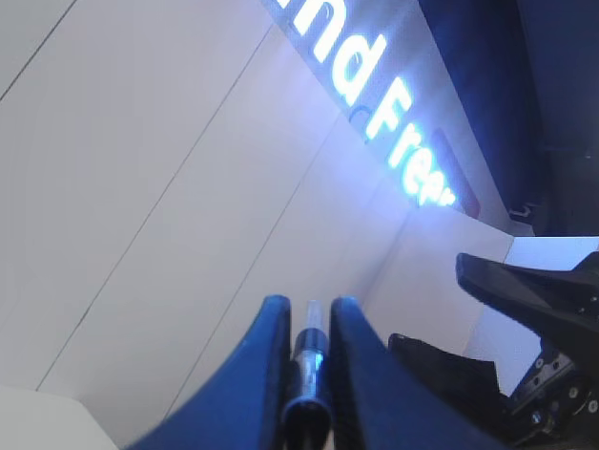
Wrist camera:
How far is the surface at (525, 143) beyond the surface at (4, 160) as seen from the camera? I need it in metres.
Around 2.1 m.
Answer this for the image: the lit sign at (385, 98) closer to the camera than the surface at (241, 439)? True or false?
False.
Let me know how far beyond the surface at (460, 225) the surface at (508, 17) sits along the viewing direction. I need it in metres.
Around 0.8 m.
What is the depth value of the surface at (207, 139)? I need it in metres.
Around 1.1 m.
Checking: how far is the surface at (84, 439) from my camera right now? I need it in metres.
Around 0.9 m.
